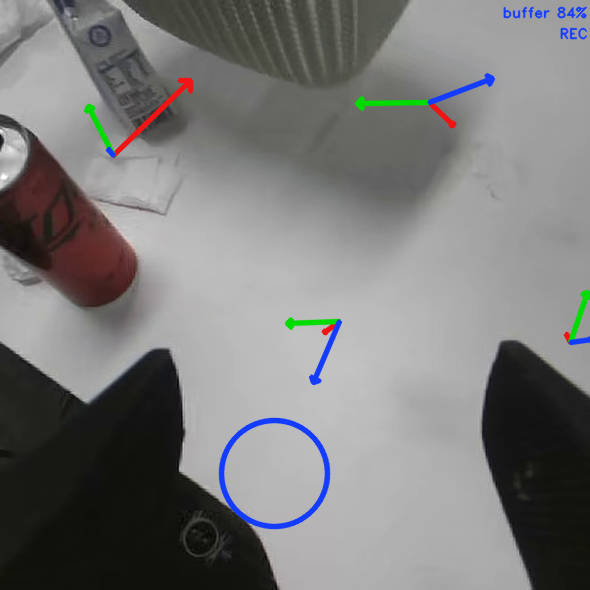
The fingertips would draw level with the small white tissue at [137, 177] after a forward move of 0.352 m.
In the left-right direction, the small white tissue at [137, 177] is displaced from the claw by 0.142 m left.
